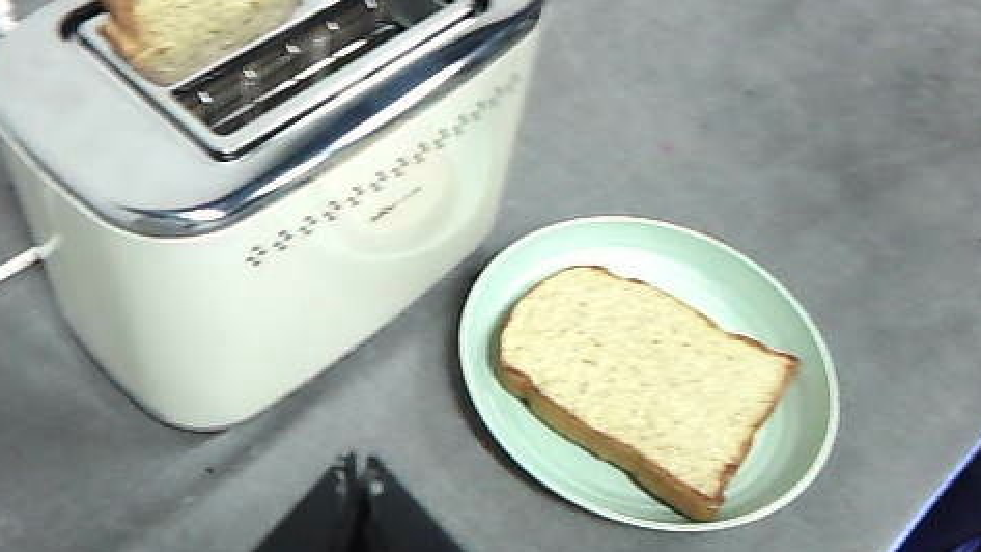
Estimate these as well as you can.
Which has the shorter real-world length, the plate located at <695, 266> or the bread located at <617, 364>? bread
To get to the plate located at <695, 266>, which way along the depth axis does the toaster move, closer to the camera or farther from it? farther
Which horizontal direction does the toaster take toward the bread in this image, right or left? right
